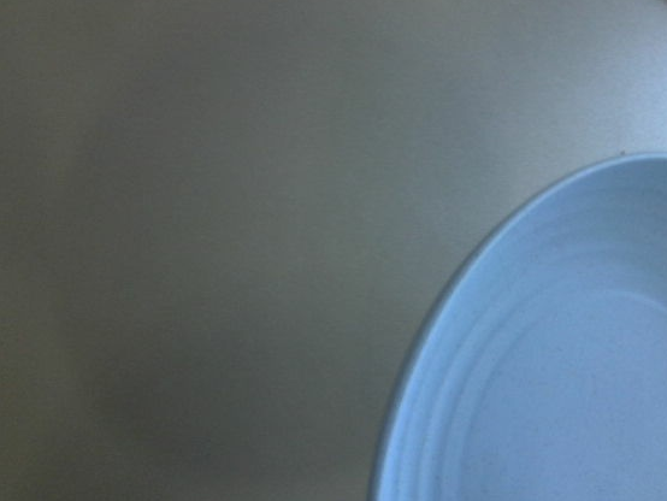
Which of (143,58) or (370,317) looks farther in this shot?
(370,317)

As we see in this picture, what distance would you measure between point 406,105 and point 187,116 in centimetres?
11.3

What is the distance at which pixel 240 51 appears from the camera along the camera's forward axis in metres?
0.25

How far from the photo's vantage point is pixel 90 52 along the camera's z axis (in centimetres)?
22.5

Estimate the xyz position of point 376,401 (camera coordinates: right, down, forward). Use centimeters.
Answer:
(2.2, 7.8, 29.1)

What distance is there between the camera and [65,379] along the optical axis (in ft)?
0.75

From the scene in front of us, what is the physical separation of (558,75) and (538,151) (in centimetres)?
4.7

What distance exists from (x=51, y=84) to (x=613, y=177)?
212mm

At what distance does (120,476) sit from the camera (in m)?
0.24

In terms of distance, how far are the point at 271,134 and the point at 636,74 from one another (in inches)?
9.79

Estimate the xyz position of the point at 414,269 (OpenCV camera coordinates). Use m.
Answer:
(0.043, 0.010, 0.297)

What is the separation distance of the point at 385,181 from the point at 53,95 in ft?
0.51

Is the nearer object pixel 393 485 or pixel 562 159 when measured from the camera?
pixel 393 485

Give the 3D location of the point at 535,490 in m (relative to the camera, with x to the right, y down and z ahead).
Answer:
(0.072, 0.085, 0.200)

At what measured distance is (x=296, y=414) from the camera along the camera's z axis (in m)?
0.27

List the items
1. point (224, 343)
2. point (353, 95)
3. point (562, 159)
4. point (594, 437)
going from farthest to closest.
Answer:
point (562, 159)
point (353, 95)
point (224, 343)
point (594, 437)

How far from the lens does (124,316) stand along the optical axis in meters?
0.24

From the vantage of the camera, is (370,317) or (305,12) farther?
(370,317)

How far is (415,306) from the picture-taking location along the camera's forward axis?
11.78 inches

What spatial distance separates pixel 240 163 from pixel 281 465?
0.14 m

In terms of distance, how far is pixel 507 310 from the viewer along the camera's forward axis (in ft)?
0.63

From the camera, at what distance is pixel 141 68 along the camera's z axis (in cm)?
23.3

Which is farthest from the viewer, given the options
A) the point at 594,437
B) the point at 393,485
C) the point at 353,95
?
the point at 353,95
